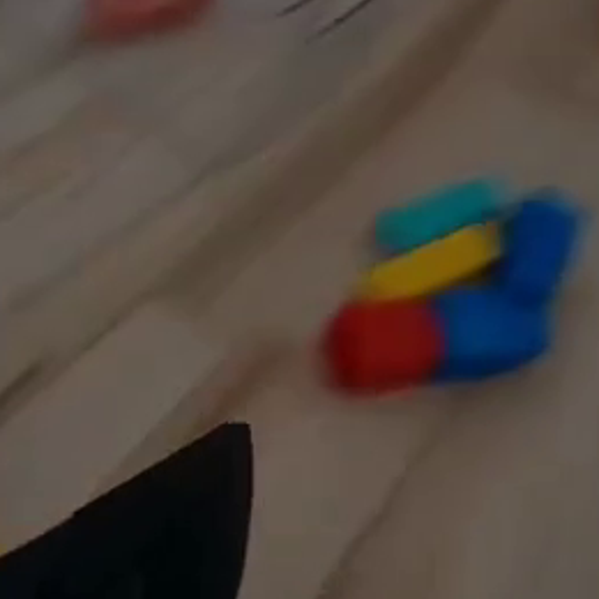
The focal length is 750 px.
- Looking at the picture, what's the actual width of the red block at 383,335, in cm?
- 5.1 cm
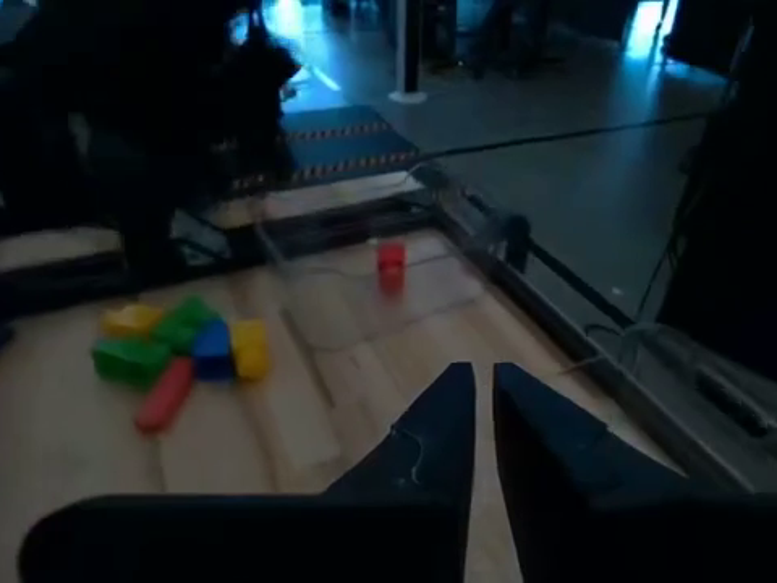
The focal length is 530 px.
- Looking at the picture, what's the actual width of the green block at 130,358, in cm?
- 4.1 cm
